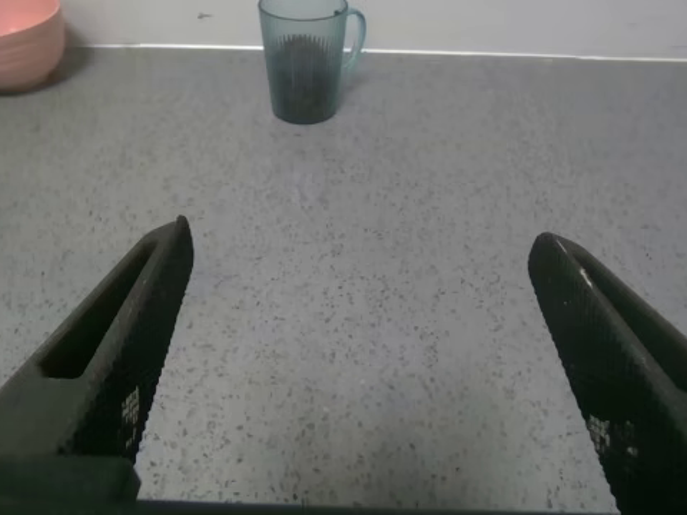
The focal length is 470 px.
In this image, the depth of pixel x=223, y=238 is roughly 37.1 centimeters.
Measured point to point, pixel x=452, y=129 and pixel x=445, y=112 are 3.5 centimeters apart.
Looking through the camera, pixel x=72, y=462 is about 6.1 centimeters away.
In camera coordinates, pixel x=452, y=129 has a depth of 49.9 centimeters.
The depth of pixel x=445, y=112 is 52.3 centimeters.
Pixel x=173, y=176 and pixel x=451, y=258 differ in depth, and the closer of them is pixel x=451, y=258.
